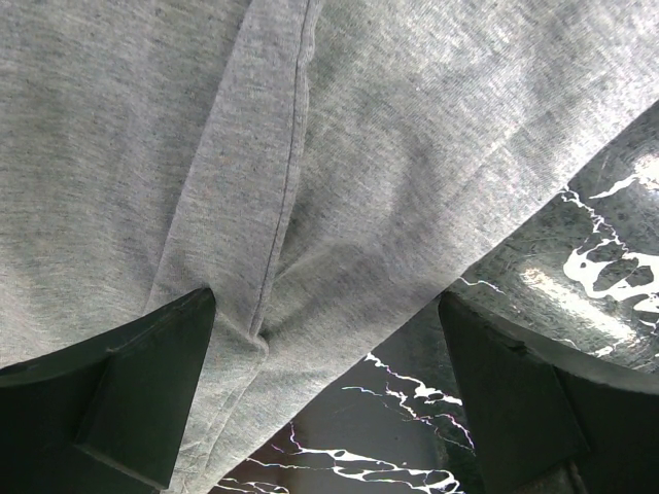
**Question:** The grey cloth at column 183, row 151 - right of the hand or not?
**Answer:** No

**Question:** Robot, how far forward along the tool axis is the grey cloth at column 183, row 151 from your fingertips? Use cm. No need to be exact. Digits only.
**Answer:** 2

